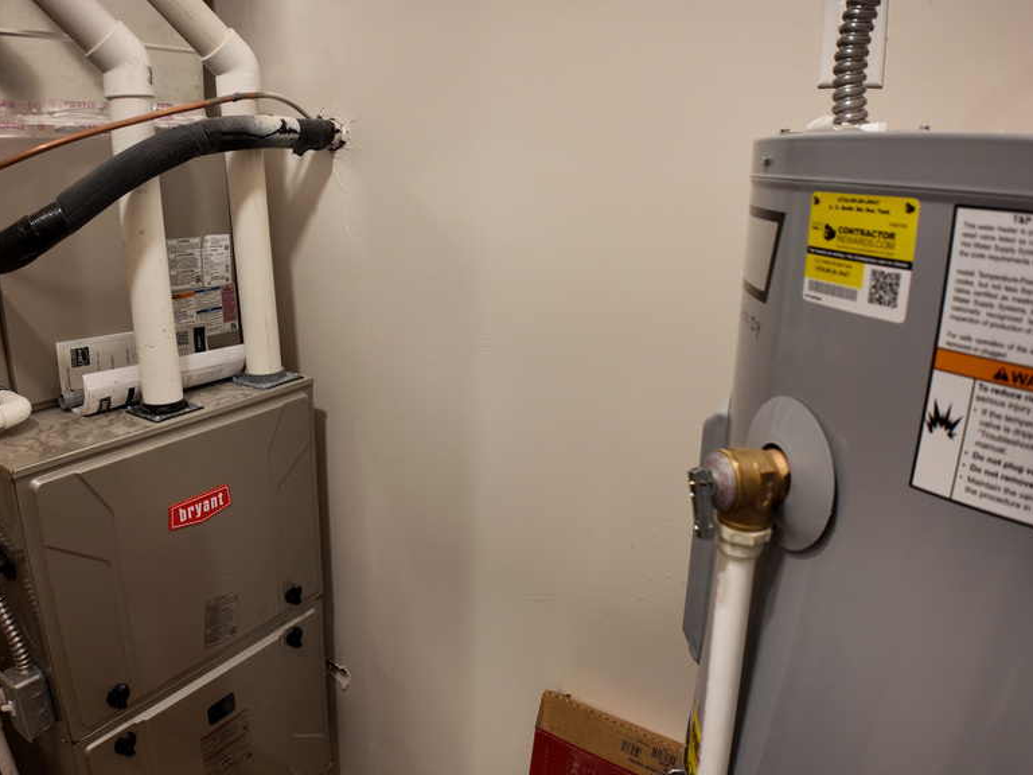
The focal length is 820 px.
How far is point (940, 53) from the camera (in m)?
0.959
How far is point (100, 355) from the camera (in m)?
1.384
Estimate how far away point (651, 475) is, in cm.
126.1
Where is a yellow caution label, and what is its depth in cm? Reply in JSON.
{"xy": [861, 253], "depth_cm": 62.8}
